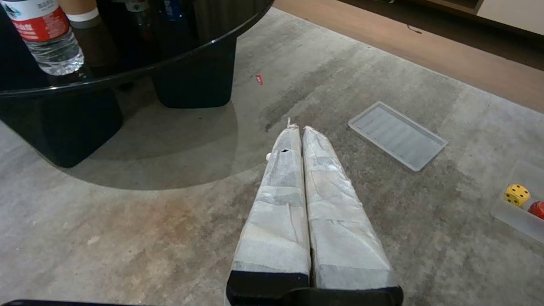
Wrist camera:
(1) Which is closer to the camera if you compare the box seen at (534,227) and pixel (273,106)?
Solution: box seen at (534,227)
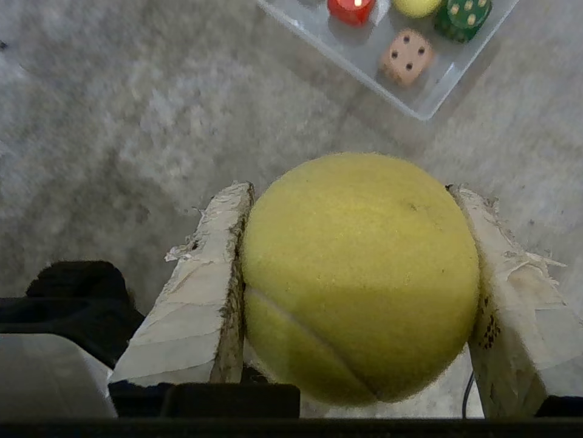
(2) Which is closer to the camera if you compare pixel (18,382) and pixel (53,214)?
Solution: pixel (18,382)
